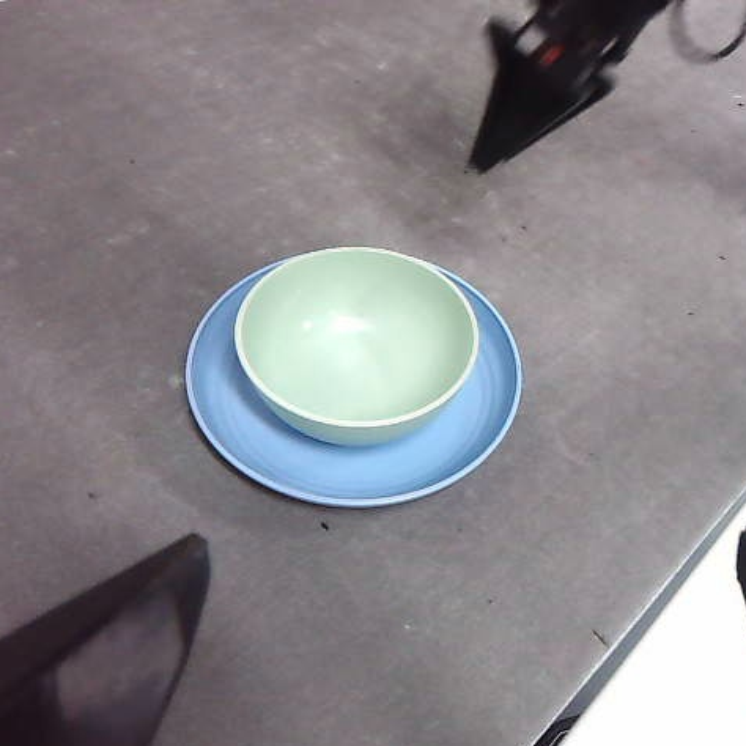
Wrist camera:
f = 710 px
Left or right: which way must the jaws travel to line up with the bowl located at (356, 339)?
left
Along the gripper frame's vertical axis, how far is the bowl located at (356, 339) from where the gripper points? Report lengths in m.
down 0.069 metres
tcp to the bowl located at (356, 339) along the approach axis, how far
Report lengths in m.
0.344 metres
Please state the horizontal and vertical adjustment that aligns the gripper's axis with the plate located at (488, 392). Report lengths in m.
right 0.007 metres, then down 0.097 metres
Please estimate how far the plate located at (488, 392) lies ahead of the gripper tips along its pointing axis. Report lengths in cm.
32.0 centimetres
